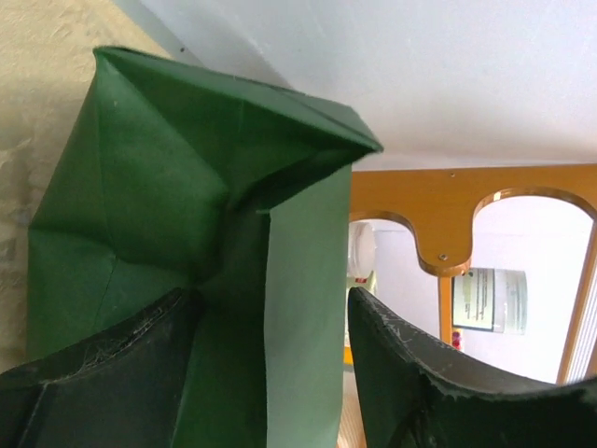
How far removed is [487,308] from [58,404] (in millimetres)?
400

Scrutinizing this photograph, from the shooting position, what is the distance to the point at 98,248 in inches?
5.69

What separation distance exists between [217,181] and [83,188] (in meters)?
0.05

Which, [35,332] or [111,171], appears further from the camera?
[35,332]

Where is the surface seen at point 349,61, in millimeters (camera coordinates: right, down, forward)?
(36, -115, 286)

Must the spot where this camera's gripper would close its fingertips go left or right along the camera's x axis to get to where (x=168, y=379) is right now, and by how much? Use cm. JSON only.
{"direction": "left", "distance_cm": 2.6}

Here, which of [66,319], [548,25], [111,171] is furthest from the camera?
[548,25]

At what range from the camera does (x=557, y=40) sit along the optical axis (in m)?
0.23

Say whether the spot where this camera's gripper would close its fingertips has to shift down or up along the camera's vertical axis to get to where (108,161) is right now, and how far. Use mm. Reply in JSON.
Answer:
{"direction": "up", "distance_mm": 45}

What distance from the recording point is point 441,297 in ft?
1.09

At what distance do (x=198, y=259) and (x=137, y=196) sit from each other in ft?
0.09

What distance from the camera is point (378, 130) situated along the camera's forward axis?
1.252ft

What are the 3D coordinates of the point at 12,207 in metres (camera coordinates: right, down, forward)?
(-0.121, -0.007, 0.167)

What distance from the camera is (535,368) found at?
65.9cm

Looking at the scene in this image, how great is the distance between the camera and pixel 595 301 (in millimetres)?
391

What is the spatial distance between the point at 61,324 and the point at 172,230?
6.6cm

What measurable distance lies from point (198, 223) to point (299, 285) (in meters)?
0.04

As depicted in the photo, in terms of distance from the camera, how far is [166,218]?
12.7 centimetres

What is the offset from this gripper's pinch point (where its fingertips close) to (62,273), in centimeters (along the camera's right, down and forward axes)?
(-7.9, -0.7, 0.1)

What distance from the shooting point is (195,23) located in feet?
0.88

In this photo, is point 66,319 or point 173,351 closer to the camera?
point 173,351

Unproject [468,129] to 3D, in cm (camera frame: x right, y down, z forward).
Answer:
(14.8, -8.2, 35.1)

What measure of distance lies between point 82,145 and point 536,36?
0.25 metres

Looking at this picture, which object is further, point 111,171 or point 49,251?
point 49,251

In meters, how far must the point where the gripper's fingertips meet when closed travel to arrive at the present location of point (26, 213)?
0.12

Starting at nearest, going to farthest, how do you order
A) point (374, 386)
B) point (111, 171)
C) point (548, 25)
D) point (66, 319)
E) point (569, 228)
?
point (374, 386), point (111, 171), point (66, 319), point (548, 25), point (569, 228)

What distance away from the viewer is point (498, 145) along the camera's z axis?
0.37 m
